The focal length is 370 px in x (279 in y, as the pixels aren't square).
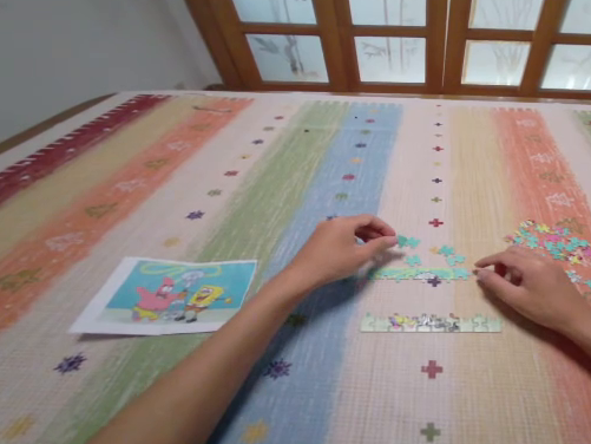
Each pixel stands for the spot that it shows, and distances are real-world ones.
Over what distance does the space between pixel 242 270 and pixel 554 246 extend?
40.3cm

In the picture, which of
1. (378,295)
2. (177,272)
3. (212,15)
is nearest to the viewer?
(378,295)

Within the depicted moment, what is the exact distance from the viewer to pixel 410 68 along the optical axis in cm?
202.8

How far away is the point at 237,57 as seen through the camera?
2.263 meters

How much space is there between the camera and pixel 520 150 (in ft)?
1.921

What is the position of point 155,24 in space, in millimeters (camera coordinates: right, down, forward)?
(-703, -1354, 2121)

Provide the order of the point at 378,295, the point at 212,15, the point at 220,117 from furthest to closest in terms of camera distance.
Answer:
the point at 212,15
the point at 220,117
the point at 378,295

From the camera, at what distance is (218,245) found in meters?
0.559

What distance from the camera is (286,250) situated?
525 mm

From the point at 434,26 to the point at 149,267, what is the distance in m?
2.074

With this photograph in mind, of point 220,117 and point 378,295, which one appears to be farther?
point 220,117

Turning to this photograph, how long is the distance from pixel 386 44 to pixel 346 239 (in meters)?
2.077

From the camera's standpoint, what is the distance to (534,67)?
1.709m

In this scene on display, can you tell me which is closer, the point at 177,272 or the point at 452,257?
the point at 452,257

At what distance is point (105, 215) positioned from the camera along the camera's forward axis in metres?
0.664

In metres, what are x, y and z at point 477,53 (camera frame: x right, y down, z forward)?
(0.968, -1.272, 1.768)

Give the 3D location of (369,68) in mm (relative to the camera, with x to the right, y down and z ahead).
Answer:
(397, -1213, 2084)

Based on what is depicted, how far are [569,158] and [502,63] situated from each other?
1.815m

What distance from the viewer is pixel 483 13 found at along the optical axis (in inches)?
62.57

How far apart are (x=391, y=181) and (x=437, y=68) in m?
1.907

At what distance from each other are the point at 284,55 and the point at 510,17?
1.324 m

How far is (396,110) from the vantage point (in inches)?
30.83
